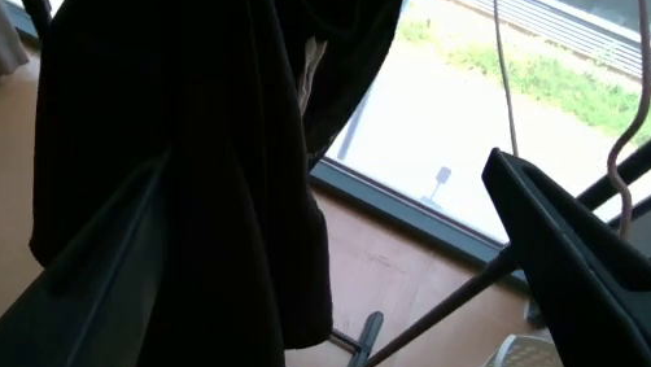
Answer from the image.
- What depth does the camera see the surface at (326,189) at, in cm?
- 133.6 cm
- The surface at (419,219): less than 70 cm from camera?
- No
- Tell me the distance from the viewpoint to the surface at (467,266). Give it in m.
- 1.319 m
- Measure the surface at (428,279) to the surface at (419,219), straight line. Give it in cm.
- 18.0 cm
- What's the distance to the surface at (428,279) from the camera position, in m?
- 1.277 m
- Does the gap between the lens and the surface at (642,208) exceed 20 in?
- Yes
